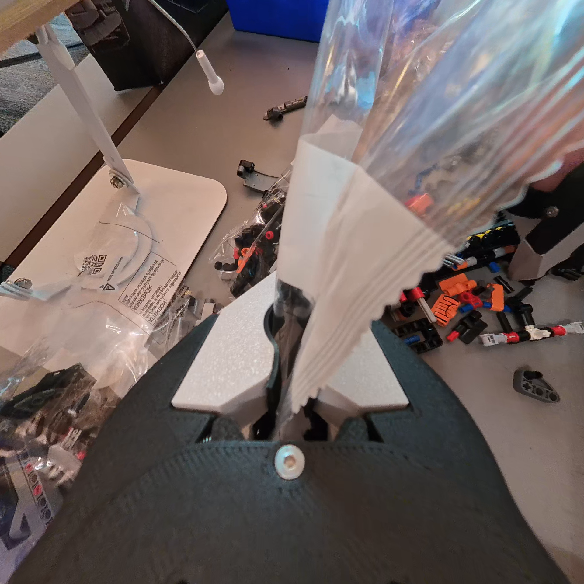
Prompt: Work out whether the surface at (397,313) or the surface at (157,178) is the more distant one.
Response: The surface at (157,178).

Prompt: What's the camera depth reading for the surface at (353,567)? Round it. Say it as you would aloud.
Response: Four centimetres.

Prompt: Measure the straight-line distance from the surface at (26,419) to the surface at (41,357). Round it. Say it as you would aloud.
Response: Five centimetres.

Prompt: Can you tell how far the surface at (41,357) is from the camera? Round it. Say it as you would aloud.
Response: Twenty-one centimetres.

